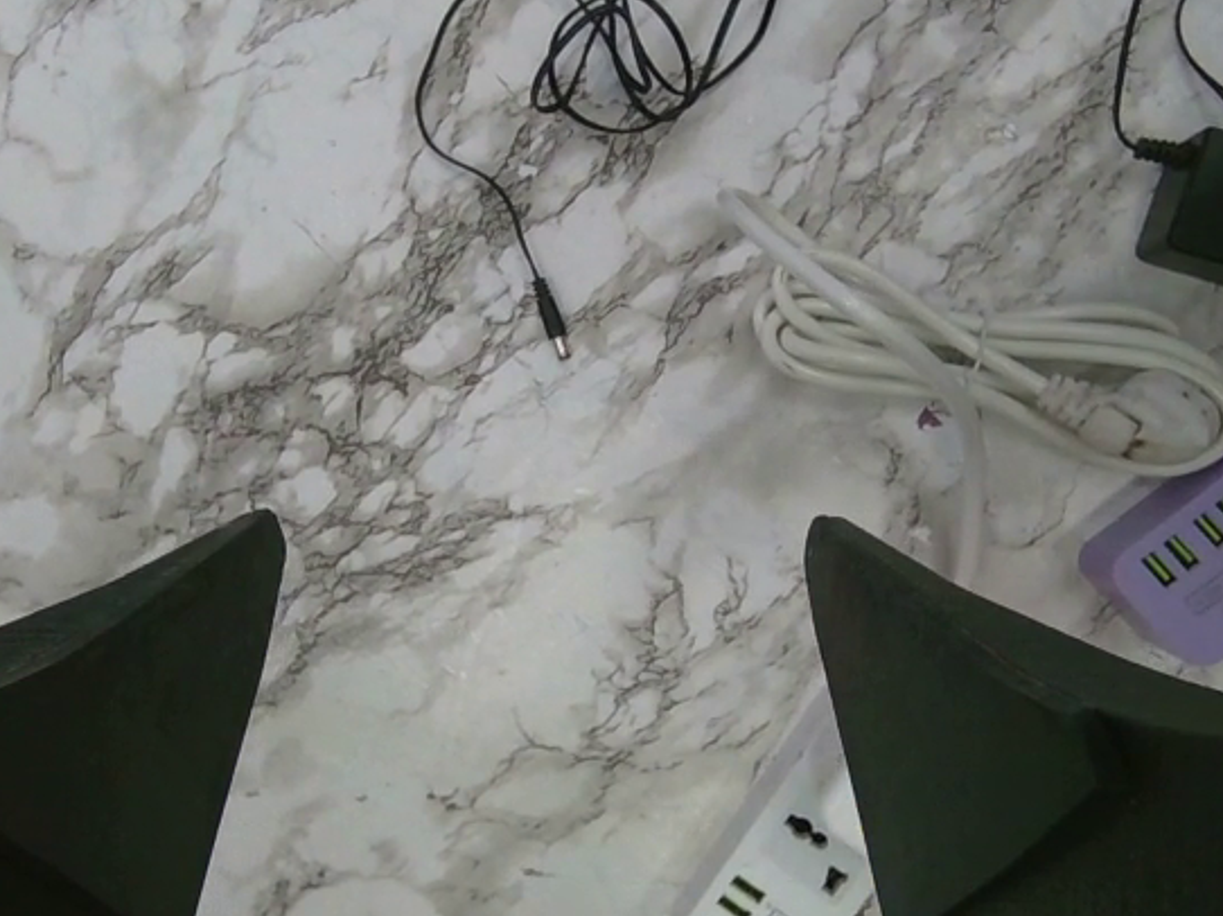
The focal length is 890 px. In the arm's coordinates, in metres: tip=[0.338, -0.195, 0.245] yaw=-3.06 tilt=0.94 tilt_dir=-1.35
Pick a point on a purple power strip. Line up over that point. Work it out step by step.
Purple power strip: pixel (1199, 562)
Where the gripper would land: (668, 496)
Error right in the picture ≈ 0.189 m
Error up in the picture ≈ -0.022 m
Picture right, in the arm's axes = (cos(yaw), sin(yaw)) = (cos(-3.06), sin(-3.06)) = (-0.997, -0.082)
Picture up, in the arm's axes = (-sin(yaw), cos(yaw)) = (0.082, -0.997)
Move = error right × picture right + error up × picture up = 0.189 × (-0.997, -0.082) + (-0.022) × (0.082, -0.997) = (-0.190, 0.006) m
Goal = tip + move = (0.338, -0.195) + (-0.190, 0.006) = (0.148, -0.189) m
Length of the move = √((-0.190)² + 0.006²) = 0.190 m
Lined up before moving (within 0.02 m)? 0.190 ≥ 0.02, so no
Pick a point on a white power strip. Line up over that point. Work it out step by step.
White power strip: pixel (784, 885)
Where the gripper would land: (668, 496)
Error right in the picture ≈ 0.045 m
Error up in the picture ≈ -0.147 m
Picture right, in the arm's axes = (cos(yaw), sin(yaw)) = (cos(-3.06), sin(-3.06)) = (-0.997, -0.082)
Picture up, in the arm's axes = (-sin(yaw), cos(yaw)) = (0.082, -0.997)
Move = error right × picture right + error up × picture up = 0.045 × (-0.997, -0.082) + (-0.147) × (0.082, -0.997) = (-0.057, 0.143) m
Goal = tip + move = (0.338, -0.195) + (-0.057, 0.143) = (0.281, -0.052) m
Length of the move = √((-0.057)² + 0.143²) = 0.154 m
Lined up before moving (within 0.02 m)? 0.154 ≥ 0.02, so no
